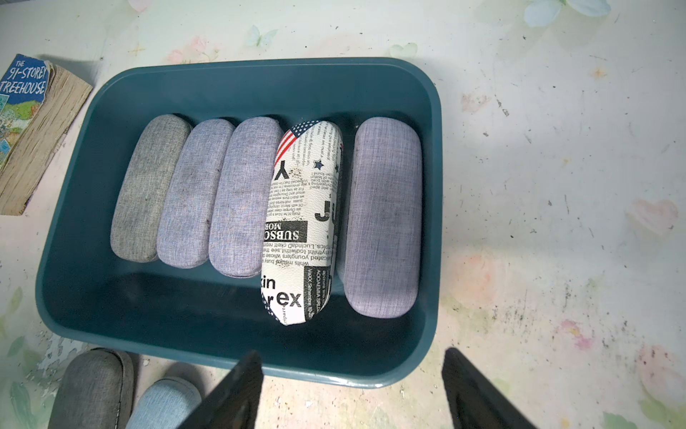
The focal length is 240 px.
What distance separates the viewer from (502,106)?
26.6cm

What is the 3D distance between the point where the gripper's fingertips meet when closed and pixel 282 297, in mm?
109

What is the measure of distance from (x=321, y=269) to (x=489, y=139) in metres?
0.221

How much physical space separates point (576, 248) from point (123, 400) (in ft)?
1.487

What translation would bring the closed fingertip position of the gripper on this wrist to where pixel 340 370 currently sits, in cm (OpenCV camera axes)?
(-0.4, 5.1, 8.0)

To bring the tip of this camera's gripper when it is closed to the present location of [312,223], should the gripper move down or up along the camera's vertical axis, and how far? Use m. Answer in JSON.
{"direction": "up", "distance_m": 0.048}

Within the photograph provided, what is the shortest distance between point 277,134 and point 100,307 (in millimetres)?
239

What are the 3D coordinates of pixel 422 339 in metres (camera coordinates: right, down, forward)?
(0.053, 0.076, 0.166)

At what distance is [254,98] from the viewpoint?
10.56 inches

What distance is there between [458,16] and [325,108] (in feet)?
0.656

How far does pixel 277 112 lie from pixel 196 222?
14.6cm

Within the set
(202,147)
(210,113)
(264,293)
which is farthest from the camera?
(210,113)

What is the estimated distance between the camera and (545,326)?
0.220 metres

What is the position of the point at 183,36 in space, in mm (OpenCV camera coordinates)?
(-242, -257, 362)

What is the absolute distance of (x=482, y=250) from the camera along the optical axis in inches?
9.43

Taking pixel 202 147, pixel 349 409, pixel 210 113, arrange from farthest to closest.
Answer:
pixel 210 113 > pixel 202 147 > pixel 349 409

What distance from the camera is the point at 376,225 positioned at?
0.187 m

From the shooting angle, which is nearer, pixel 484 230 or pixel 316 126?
pixel 316 126

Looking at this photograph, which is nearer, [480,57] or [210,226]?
[210,226]

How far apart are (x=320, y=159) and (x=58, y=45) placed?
53.7 centimetres

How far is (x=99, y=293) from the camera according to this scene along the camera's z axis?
0.250m

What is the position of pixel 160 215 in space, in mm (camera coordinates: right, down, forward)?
(-199, -5, 260)

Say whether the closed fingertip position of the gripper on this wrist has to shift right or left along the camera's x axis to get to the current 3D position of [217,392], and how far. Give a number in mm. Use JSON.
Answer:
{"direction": "left", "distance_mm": 39}

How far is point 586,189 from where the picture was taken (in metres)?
0.237

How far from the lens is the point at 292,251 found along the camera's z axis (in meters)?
0.193

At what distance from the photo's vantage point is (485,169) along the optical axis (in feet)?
0.835

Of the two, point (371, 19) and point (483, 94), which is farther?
point (371, 19)
